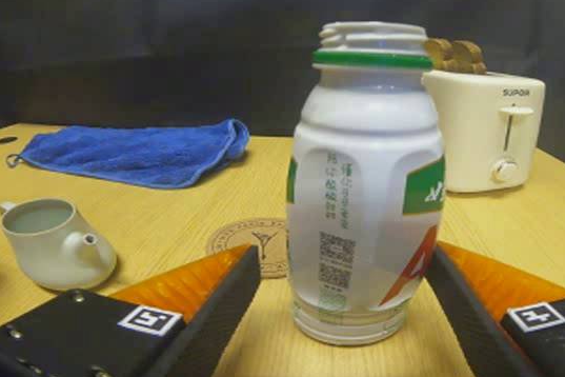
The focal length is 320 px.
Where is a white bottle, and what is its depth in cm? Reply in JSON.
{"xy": [367, 153], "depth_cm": 10.2}
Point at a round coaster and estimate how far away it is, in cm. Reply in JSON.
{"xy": [260, 232], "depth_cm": 27.1}
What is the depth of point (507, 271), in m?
0.103
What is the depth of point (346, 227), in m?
0.111
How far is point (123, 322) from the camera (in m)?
0.061
